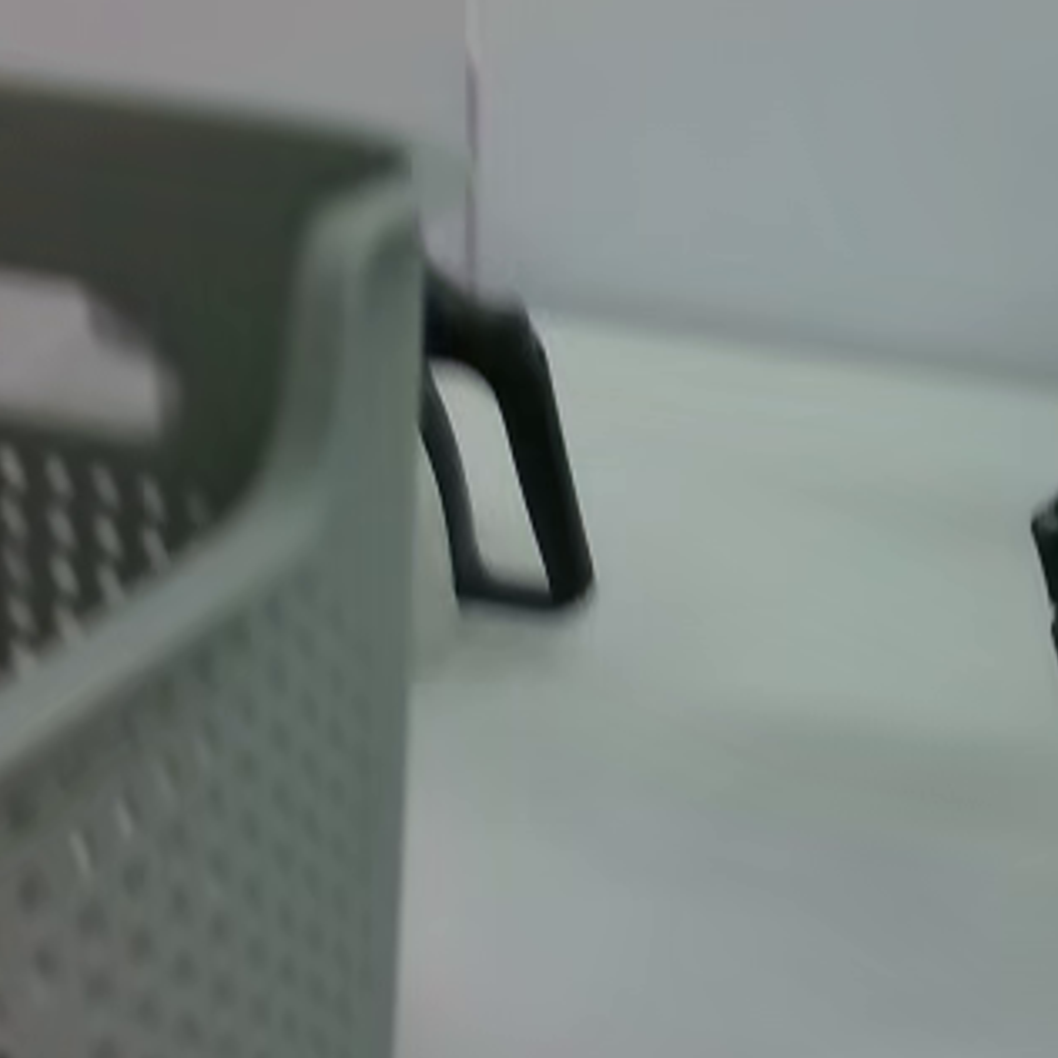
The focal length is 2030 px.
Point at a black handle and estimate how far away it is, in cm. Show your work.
Pixel: (477, 336)
Edge pixels: (460, 290), (531, 610)
Size in the image = √((531 - 460)² + (610 - 290)²) = 328 px
Actual size ≈ 9.4 cm
Depth = focal length × actual size / size in the image = 2030 × 9.4 / 328 = 58.2 cm
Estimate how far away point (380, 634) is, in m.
0.324
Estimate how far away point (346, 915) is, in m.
0.331
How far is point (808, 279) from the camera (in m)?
0.899
